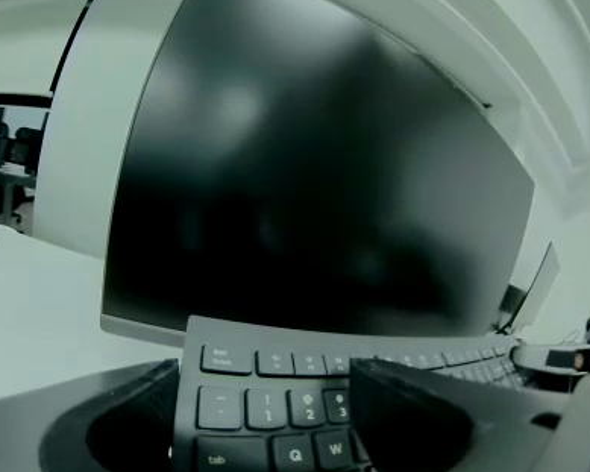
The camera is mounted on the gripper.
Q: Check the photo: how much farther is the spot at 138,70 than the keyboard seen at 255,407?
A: 296 millimeters
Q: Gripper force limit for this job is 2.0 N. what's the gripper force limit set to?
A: 2.0 N
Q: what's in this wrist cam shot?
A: A gripper is over the left end of a dark keyboard on a white desk, with a large monitor showing a dark screen behind it.
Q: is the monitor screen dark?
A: Yes, it's dark.
